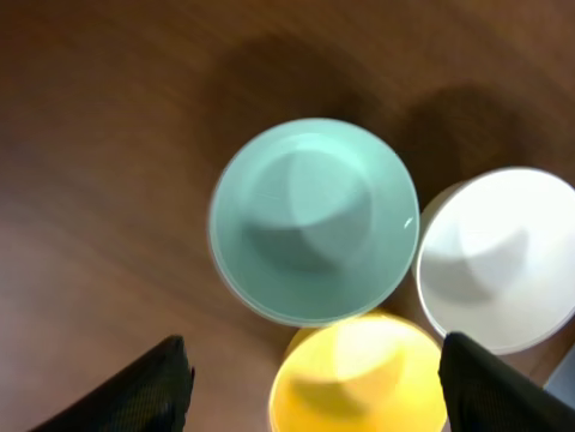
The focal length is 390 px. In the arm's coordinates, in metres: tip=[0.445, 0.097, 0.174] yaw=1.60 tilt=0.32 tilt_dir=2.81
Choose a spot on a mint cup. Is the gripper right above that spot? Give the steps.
Mint cup: at (314, 211)
Where the gripper would land: (289, 226)
Error right in the image ≈ 0.017 m
Error up in the image ≈ 0.009 m
Image right, in the arm's axes = (cos(yaw), sin(yaw)) = (cos(1.60), sin(1.60)) = (-0.029, 1.000)
Image up, in the arm's axes = (-sin(yaw), cos(yaw)) = (-1.000, -0.029)
Move = error right · image right + error up · image up = 0.017 · (-0.029, 1.000) + 0.009 · (-1.000, -0.029) = (-0.009, 0.017) m
New position = tip + move = (0.445, 0.097) + (-0.009, 0.017) = (0.436, 0.114) m
Distance to move = √((-0.009)² + 0.017²) = 0.019 m
Lined up (within 0.02 m)? 0.019 < 0.02, so yes
